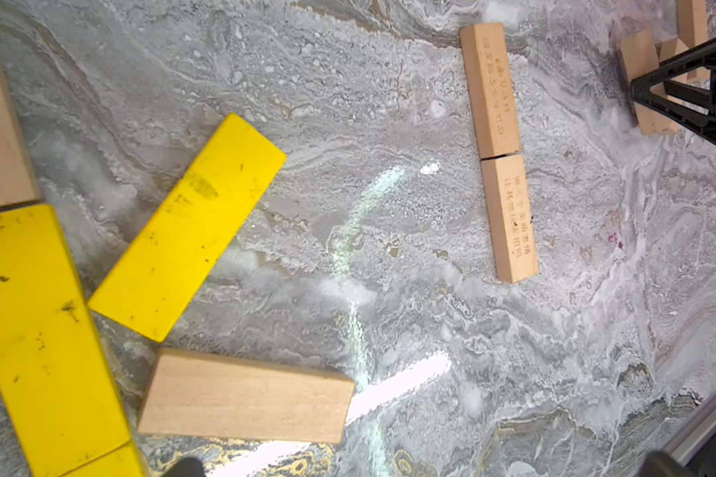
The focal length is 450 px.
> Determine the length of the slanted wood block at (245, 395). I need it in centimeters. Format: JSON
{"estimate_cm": 8.8}
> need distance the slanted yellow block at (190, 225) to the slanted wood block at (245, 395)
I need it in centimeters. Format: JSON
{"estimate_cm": 7.3}
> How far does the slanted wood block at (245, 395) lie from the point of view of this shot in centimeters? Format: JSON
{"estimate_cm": 19.5}
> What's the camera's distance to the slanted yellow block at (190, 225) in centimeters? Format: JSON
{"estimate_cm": 18.3}
